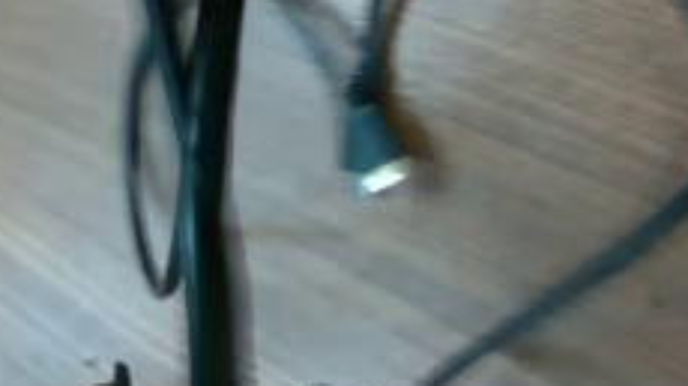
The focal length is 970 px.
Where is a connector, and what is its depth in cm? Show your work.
Location: (378, 160)
Edge pixels: (349, 108), (388, 186)
Size in the image = sqrt((388 - 349)**2 + (186 - 108)**2) = 87 px
True size ~ 2.9 cm
Depth = focal length * true size / size in the image = 970 * 2.9 / 87 = 32.3 cm
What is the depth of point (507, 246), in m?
0.30
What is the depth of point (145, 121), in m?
0.39
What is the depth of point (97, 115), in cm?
40.7
